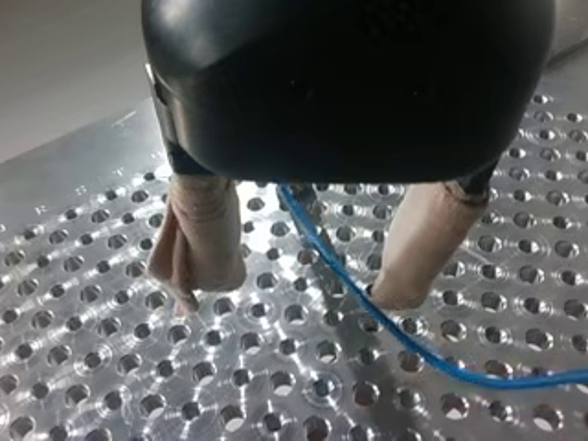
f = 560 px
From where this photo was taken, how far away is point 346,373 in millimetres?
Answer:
Estimated at 191 millimeters.
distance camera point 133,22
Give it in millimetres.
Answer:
Point 133,22 sits about 387 millimeters away.
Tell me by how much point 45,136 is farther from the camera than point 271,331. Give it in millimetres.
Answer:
99 millimeters, approximately.
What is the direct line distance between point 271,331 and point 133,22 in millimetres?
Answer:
273 millimeters
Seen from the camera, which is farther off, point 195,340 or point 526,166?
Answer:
The farther one is point 526,166.
